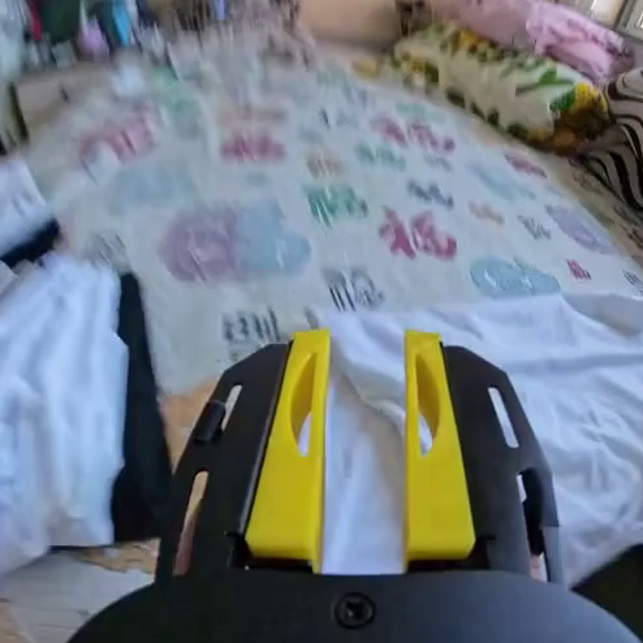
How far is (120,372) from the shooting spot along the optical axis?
28.6 centimetres

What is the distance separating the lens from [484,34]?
98.7cm

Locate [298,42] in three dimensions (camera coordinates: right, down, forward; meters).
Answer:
(-0.113, -1.048, 1.148)

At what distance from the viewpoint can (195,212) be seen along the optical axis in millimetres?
484

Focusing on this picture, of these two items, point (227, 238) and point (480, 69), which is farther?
point (480, 69)

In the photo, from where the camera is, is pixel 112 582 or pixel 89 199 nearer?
pixel 112 582

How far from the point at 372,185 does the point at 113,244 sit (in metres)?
0.40

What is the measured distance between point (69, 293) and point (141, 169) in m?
0.36

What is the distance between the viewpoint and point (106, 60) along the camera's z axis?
1153mm

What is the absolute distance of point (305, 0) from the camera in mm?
1326

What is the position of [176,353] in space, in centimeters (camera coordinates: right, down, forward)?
(-14.3, 3.1, 34.7)

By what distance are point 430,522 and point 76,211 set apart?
1.963ft

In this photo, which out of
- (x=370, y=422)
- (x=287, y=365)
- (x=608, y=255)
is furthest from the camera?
(x=608, y=255)

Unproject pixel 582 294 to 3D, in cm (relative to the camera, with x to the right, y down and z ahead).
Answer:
(38.4, -4.1, 45.1)

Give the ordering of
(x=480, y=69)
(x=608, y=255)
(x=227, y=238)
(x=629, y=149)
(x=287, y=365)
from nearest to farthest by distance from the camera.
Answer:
1. (x=287, y=365)
2. (x=227, y=238)
3. (x=608, y=255)
4. (x=629, y=149)
5. (x=480, y=69)

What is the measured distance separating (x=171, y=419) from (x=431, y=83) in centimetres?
128.6

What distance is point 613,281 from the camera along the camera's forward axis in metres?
0.49

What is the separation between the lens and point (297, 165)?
0.59 m

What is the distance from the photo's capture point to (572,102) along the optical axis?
2.599ft

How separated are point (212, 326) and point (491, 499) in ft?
1.11

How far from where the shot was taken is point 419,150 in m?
0.69

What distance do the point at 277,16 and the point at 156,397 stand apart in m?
1.69
